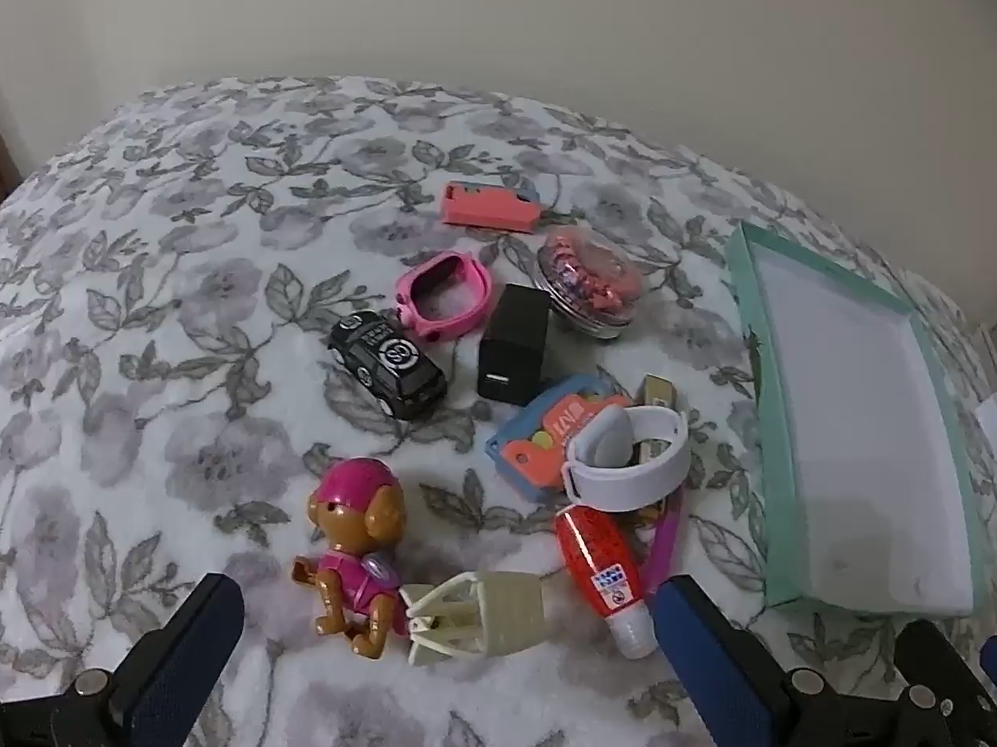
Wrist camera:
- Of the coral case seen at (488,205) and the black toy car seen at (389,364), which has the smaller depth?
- the black toy car
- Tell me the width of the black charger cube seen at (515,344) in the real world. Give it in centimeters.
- 3.1 cm
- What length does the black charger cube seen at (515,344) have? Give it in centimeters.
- 6.4 cm
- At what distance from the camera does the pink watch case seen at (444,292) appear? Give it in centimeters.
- 29.2 cm
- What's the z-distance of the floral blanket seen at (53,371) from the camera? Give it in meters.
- 0.256 m
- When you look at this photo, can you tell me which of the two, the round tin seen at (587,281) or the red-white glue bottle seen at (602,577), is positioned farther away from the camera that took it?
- the round tin
